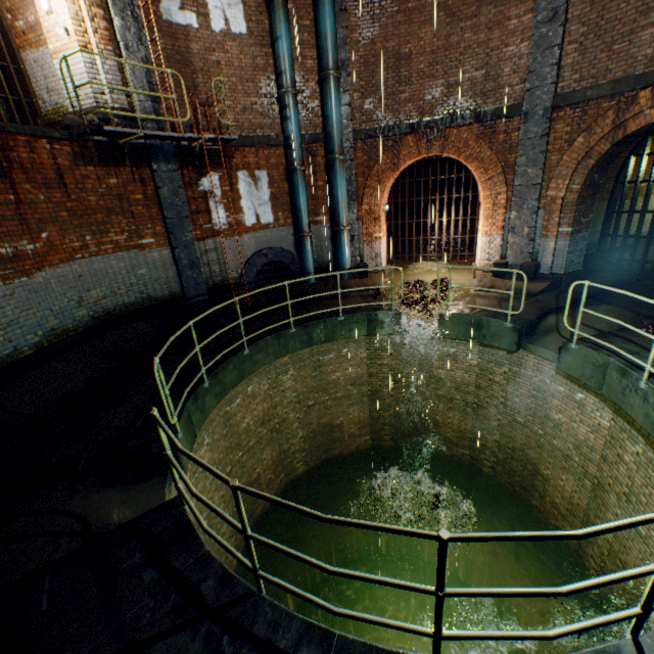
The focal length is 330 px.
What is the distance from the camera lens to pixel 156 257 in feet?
29.5

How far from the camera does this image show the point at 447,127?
32.3ft

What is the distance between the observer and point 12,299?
242 inches

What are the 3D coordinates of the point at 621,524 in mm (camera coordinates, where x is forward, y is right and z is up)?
(1838, 1657, -1111)

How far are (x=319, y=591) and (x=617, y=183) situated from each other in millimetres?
17128

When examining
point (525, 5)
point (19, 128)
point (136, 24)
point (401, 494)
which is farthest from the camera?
point (401, 494)

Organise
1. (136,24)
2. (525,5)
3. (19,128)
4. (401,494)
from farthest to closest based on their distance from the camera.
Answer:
(401,494) → (525,5) → (136,24) → (19,128)

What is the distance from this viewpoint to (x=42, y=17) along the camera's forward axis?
277 inches

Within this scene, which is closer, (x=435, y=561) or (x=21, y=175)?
(x=21, y=175)

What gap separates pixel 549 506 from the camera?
809 cm

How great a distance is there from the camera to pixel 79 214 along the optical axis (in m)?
7.29

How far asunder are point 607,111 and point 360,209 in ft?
21.7

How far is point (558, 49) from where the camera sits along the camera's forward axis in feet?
26.1

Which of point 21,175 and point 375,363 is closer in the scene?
point 21,175

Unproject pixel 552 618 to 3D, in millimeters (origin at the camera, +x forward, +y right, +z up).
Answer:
(8648, 5959, -7716)

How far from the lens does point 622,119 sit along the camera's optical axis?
24.6 feet

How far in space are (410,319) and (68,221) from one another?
28.3 ft

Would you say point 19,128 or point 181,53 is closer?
point 19,128

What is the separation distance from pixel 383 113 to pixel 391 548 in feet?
51.7

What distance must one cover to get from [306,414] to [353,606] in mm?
8105

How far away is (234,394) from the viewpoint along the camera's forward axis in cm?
773

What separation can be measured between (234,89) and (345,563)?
16864 millimetres

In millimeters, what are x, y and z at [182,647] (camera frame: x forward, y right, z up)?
(2477, -1095, -2426)
